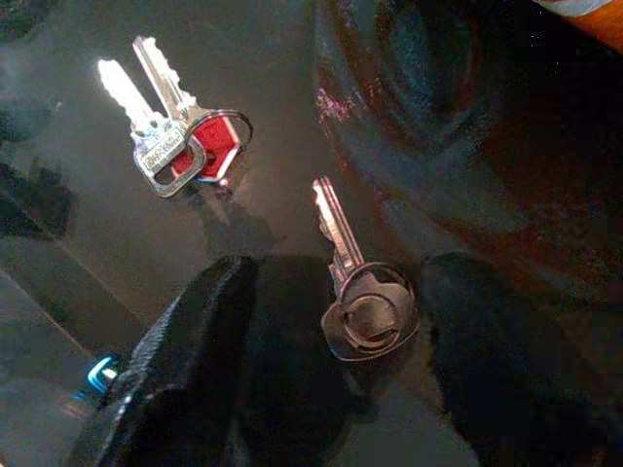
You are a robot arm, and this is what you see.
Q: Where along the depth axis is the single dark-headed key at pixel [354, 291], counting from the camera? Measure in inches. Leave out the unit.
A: 4.3
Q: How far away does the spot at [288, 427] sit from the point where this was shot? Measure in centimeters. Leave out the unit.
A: 10.6
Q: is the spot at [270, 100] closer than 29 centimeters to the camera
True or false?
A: true
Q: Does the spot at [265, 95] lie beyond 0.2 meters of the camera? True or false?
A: false
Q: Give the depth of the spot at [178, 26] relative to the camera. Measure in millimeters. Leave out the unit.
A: 132
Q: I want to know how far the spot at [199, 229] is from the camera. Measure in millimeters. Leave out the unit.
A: 120
